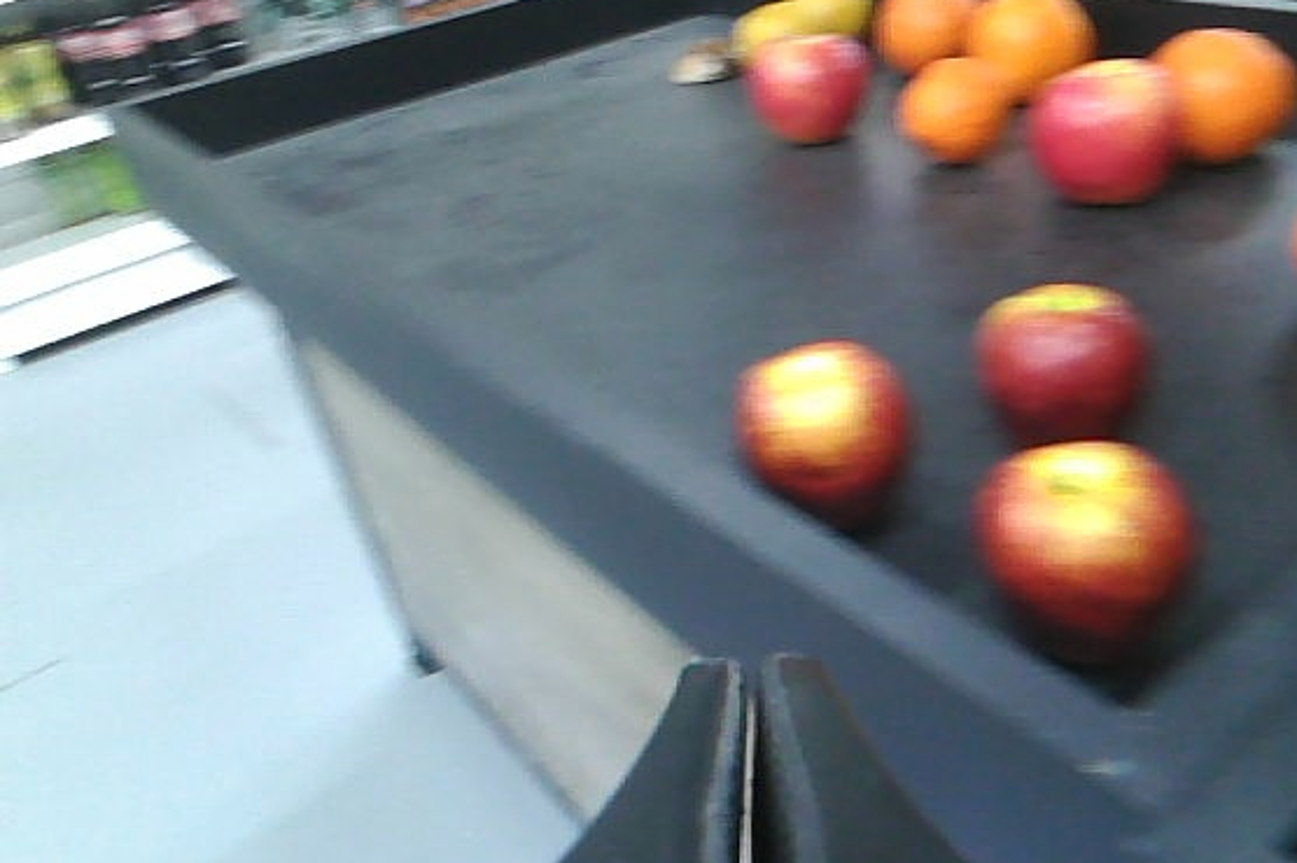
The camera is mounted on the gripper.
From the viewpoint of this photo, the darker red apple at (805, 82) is 95.6 cm away.
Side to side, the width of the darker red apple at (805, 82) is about 10.1 cm.
